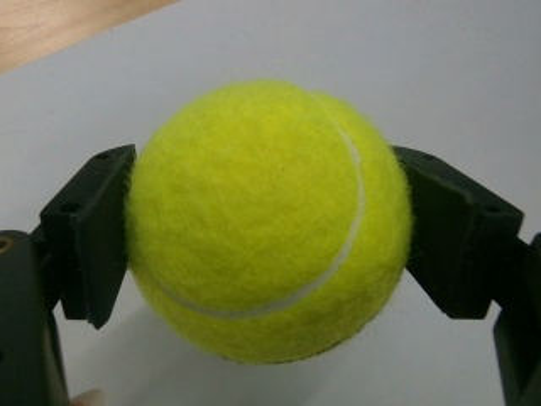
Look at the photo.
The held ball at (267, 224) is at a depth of 7.2 cm.
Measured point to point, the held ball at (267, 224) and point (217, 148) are 1.9 cm apart.
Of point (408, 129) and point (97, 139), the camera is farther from point (408, 129).
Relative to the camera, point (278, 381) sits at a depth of 14.2 cm.
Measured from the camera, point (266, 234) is 7.2 cm away.
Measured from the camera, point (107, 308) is 8.3 cm away.
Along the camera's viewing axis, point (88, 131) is 17.9 cm out.
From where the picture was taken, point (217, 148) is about 7.7 cm away.
